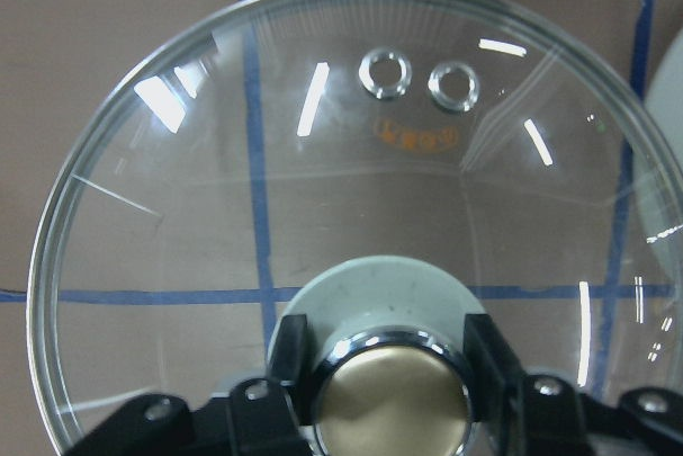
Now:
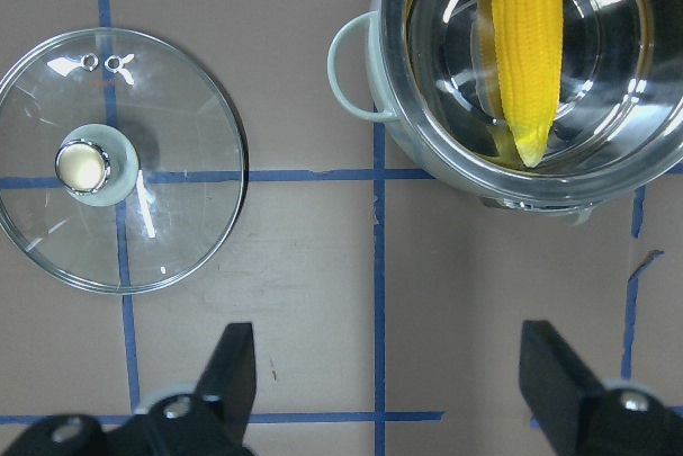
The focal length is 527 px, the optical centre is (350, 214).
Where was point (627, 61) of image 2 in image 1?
out of view
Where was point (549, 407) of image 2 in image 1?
on the gripper
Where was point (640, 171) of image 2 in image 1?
out of view
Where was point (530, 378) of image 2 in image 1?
on the gripper
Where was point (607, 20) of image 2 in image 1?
out of view
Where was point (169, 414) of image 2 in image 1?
on the gripper
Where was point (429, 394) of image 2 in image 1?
out of view
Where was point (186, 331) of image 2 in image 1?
out of view
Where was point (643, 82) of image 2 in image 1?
out of view
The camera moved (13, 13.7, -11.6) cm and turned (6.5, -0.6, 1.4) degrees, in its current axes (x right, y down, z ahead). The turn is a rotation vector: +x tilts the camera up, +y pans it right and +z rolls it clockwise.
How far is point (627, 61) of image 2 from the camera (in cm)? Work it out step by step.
Same point in image 1: out of view, so can't triangulate
Depth ≈ 41.1 cm
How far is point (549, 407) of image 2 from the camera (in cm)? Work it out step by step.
Same point in image 1: it moves with the camera, so can't triangulate
Depth ≈ 12.6 cm
